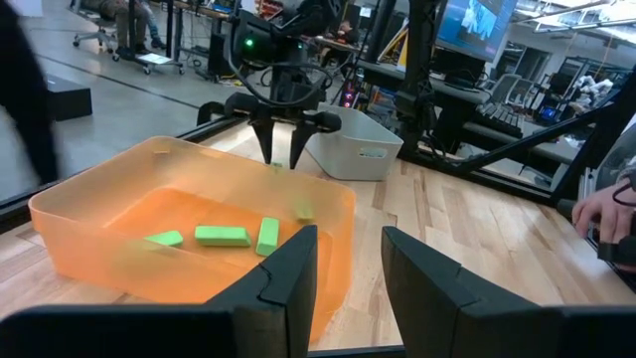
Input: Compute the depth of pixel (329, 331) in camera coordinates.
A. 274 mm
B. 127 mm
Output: A
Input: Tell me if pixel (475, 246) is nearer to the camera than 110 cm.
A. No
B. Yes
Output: B
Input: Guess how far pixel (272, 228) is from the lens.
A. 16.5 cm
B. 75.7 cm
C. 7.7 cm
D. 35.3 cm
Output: D
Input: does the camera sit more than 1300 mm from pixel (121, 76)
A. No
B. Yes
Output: B
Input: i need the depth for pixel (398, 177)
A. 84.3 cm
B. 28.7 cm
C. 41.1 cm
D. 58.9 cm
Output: D
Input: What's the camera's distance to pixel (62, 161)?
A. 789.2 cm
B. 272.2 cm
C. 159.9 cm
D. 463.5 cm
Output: C
